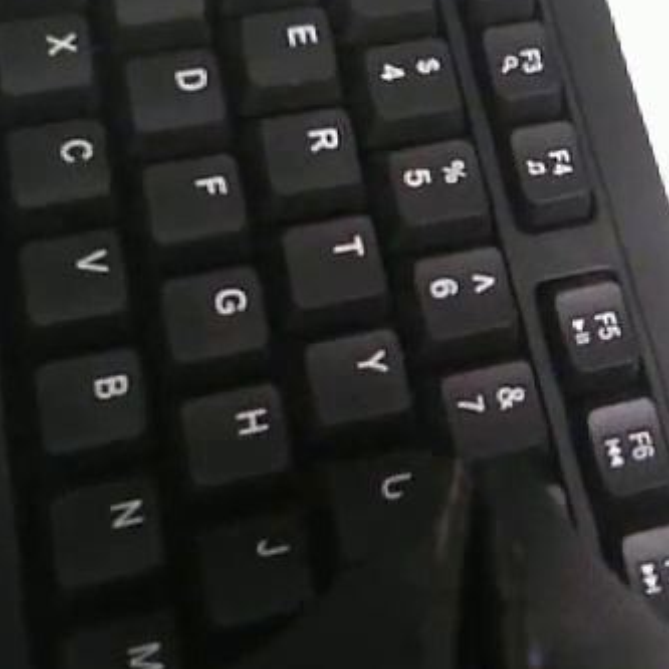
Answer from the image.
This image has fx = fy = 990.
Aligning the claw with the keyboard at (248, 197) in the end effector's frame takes 3.5cm to the left and 3.4cm up.
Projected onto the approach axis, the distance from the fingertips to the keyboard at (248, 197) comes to 5.3cm.
